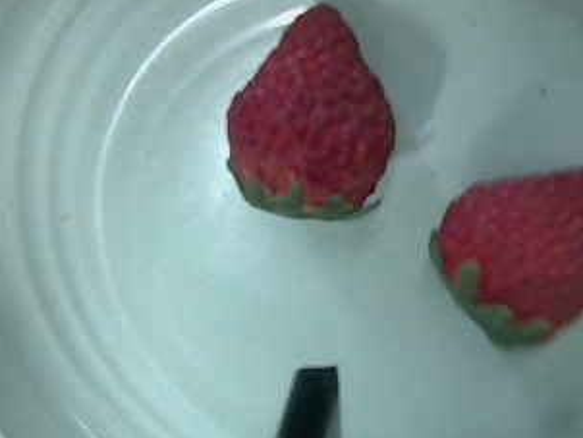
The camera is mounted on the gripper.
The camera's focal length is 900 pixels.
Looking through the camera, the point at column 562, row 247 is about 16.4 cm away.
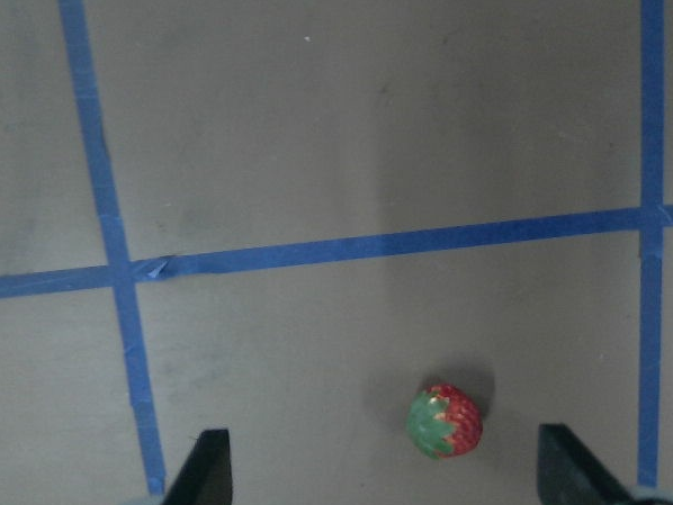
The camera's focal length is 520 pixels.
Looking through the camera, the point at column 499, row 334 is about 24.1 cm away.
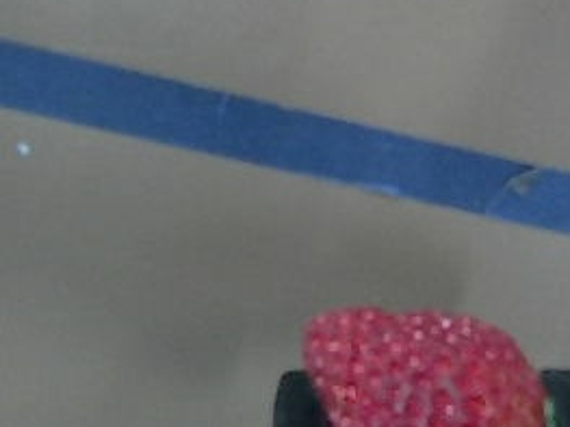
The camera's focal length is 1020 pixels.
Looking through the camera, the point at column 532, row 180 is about 15.1 cm away.
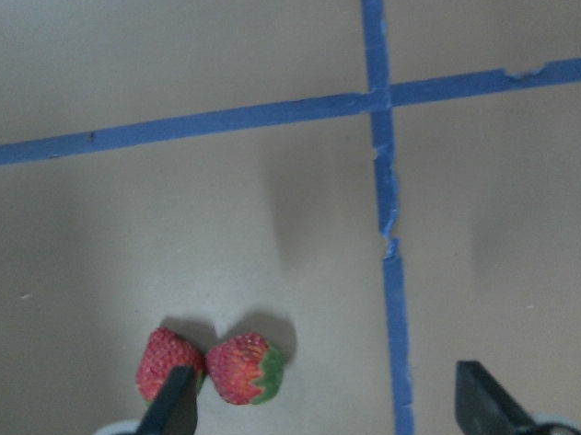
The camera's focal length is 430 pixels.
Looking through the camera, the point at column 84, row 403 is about 22.7 cm away.
